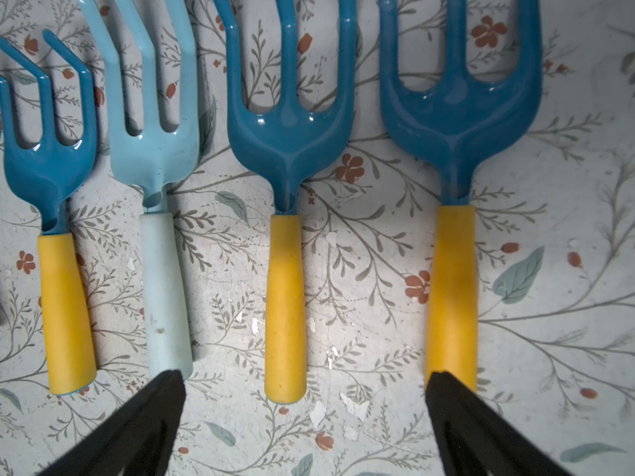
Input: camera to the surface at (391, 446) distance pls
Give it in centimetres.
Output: About 18 centimetres from the camera.
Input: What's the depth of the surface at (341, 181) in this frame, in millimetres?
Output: About 158 millimetres.
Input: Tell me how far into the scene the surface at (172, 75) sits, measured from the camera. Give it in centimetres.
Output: It's about 16 centimetres away.
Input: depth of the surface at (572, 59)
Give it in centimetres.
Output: Around 14 centimetres.
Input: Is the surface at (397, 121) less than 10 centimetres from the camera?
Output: nope
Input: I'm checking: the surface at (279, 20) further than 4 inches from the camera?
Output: yep
